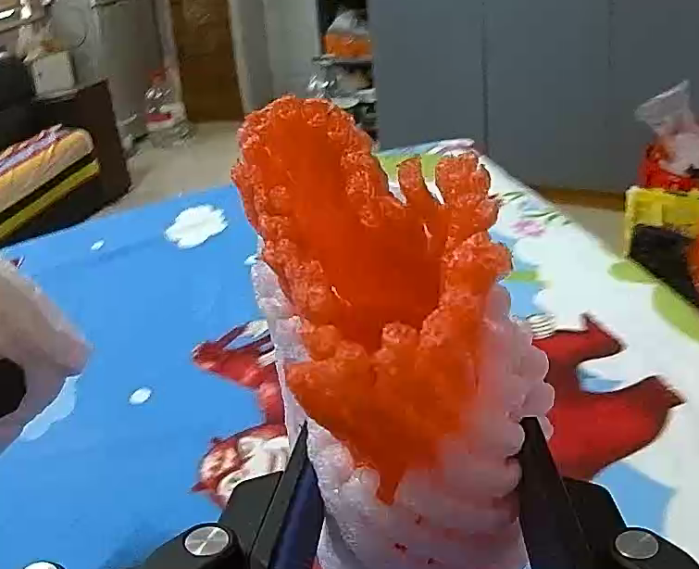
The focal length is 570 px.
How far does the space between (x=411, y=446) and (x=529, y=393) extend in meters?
0.029

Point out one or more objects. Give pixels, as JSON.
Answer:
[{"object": "pink-and-orange foam fruit net", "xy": [397, 351]}]

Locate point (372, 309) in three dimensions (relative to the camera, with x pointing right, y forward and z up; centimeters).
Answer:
(0.4, 10.0, -0.4)

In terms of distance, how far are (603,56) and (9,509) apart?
1.768 m

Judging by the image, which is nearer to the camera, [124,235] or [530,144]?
[124,235]

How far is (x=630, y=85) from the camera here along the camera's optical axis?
1509 mm

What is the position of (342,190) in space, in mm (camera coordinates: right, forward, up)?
(-1, 104, 17)

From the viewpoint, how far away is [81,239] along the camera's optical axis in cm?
53.5

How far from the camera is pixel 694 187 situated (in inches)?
48.72

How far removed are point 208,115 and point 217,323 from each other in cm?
337.8

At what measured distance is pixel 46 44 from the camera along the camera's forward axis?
2972 millimetres

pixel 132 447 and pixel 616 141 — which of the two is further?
pixel 616 141

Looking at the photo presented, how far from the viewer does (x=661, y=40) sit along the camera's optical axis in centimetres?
139.1

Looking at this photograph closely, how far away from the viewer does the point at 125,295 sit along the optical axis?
42.5cm

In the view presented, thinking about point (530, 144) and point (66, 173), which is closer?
point (530, 144)

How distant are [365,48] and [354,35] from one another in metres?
0.081

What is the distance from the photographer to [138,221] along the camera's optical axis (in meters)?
0.549

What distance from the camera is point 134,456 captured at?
27.5cm
